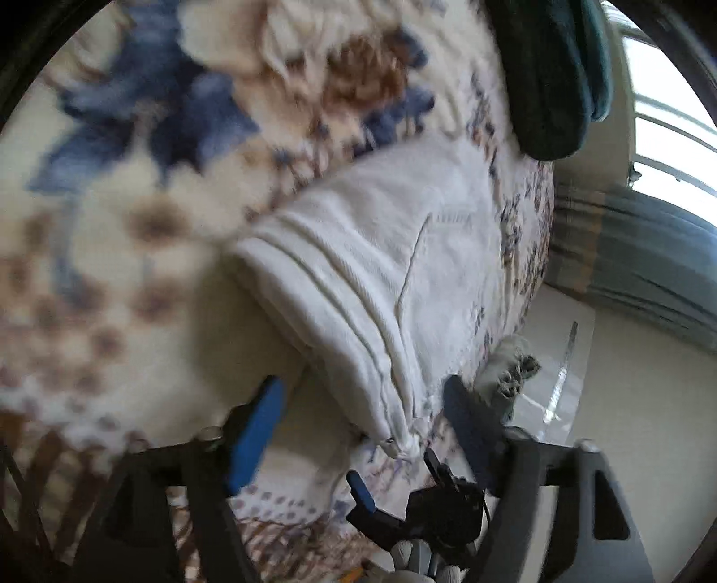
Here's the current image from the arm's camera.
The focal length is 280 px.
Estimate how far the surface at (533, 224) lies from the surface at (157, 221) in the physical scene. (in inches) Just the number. 38.3
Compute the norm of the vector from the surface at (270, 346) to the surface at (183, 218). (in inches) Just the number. 3.1
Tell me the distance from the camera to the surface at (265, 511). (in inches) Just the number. 6.2
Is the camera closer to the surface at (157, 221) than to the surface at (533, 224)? yep
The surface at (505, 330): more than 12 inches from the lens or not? yep
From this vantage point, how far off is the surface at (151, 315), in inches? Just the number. 3.5
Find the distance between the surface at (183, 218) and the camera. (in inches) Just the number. 3.3
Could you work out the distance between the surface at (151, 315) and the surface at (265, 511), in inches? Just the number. 6.8
